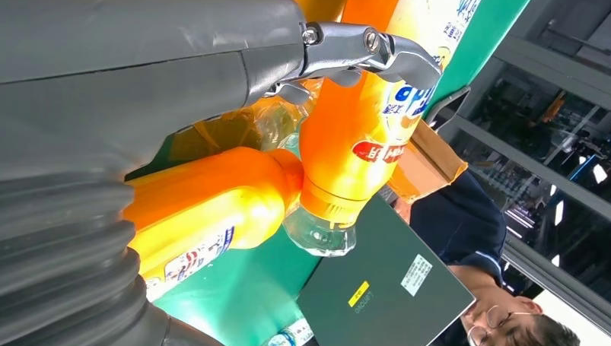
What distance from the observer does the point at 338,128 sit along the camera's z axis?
195mm

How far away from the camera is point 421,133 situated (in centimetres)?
37.5

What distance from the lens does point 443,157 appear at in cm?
36.8

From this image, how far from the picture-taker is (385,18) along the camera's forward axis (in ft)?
0.513
